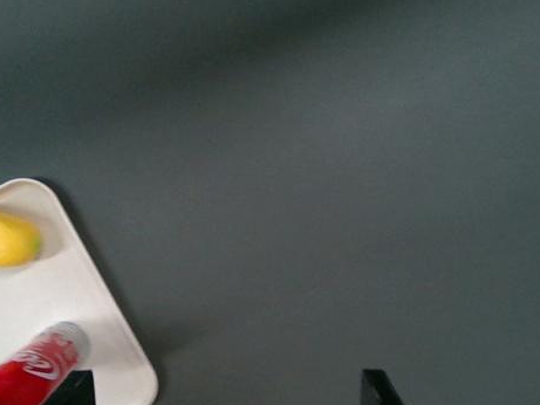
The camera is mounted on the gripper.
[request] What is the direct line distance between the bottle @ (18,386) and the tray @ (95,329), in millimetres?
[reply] About 138mm.
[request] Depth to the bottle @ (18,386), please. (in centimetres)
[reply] Approximately 30.8cm.
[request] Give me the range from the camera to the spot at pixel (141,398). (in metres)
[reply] That's 0.451m.
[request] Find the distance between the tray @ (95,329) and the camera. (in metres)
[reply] Estimated at 0.446m.
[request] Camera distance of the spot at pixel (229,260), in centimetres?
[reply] Around 45.9cm.
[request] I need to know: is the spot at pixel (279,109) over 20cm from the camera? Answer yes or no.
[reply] yes
